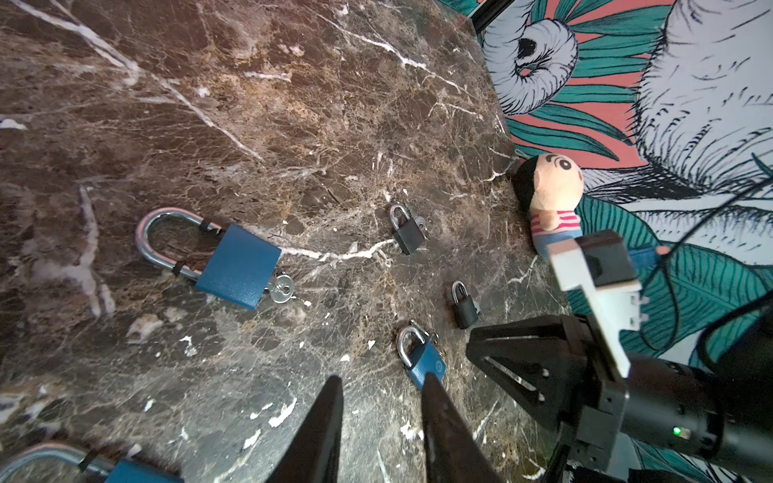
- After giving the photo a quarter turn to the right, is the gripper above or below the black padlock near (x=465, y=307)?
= above
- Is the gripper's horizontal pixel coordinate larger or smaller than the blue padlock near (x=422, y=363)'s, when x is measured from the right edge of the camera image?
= larger
